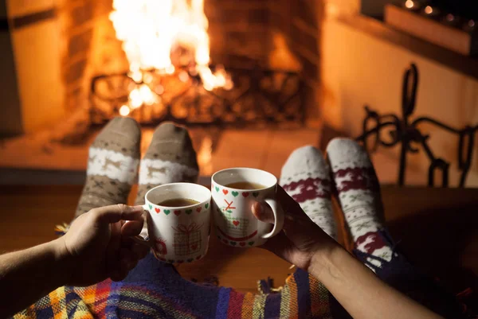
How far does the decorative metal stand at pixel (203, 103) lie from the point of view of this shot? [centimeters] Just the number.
238.2
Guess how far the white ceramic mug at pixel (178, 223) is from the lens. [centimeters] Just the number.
87.3
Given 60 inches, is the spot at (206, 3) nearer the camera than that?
No.
